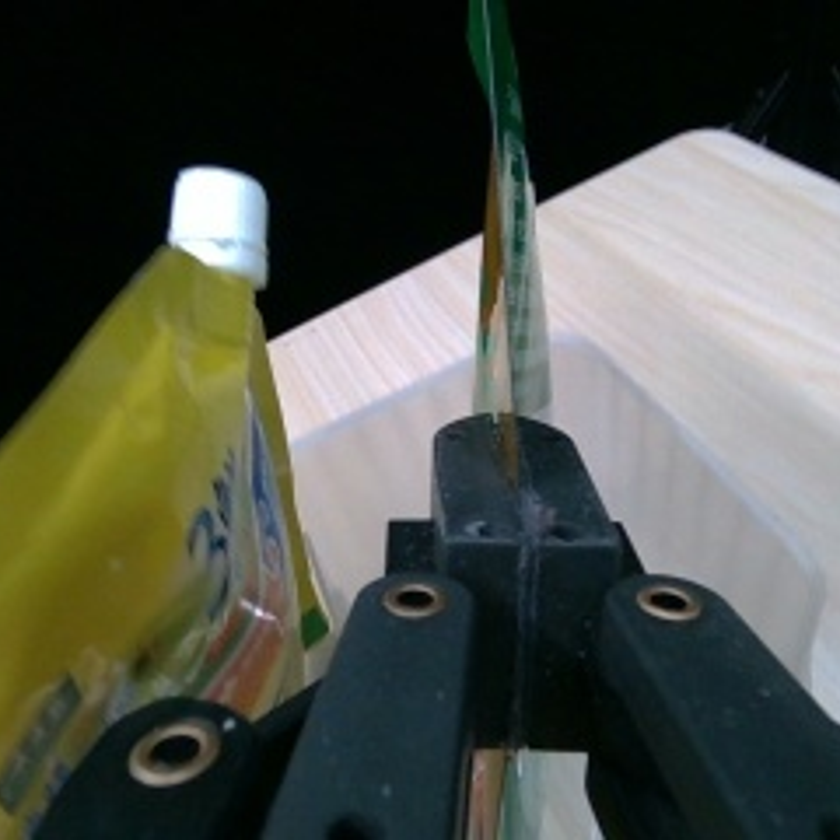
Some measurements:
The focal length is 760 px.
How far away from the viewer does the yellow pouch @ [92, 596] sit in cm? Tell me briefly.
Estimated at 11.4 centimetres.
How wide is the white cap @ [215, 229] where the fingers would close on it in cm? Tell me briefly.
Around 2.0 centimetres across.
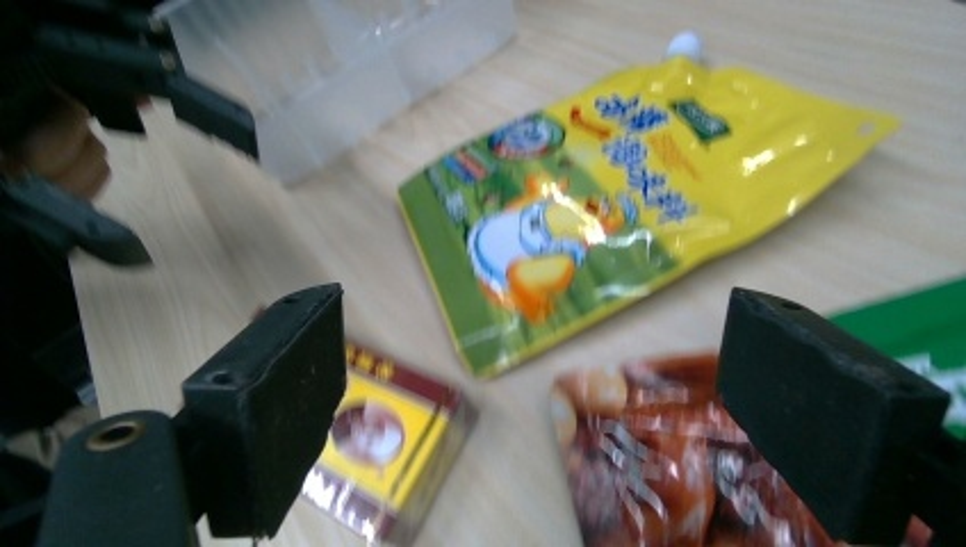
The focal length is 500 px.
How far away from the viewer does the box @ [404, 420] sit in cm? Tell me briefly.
Estimated at 18.5 centimetres.
